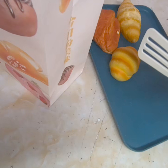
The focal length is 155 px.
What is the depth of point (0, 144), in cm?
25.3
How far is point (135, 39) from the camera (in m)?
0.413
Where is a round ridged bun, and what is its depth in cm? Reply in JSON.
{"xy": [124, 63], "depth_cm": 34.1}
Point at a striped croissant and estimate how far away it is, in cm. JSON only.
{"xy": [129, 21], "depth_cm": 40.9}
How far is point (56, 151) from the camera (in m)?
0.275
